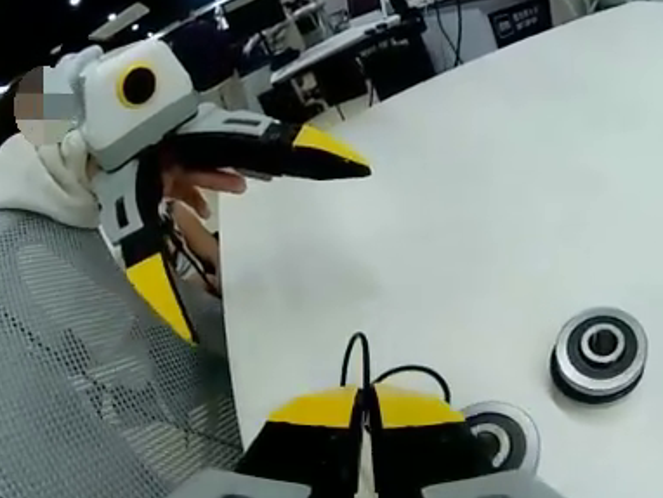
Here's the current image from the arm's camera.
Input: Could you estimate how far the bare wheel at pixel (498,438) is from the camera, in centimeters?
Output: About 11.1 cm
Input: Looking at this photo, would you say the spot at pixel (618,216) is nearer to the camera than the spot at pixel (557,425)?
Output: No
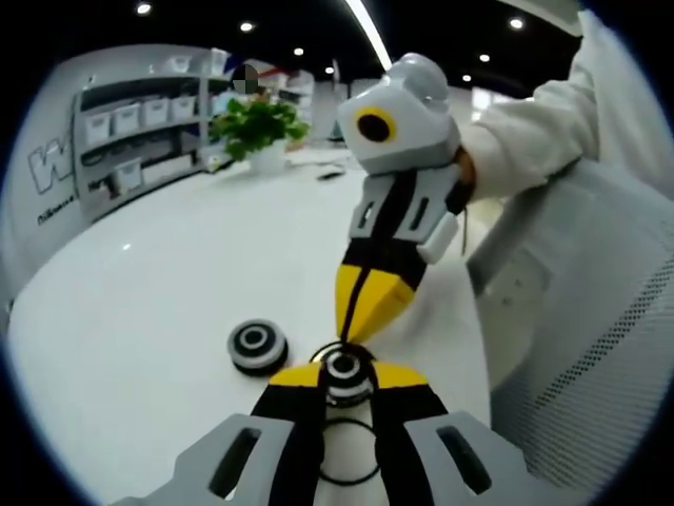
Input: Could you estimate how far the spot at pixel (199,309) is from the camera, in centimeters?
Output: About 18.2 cm
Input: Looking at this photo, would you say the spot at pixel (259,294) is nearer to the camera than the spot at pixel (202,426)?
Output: No
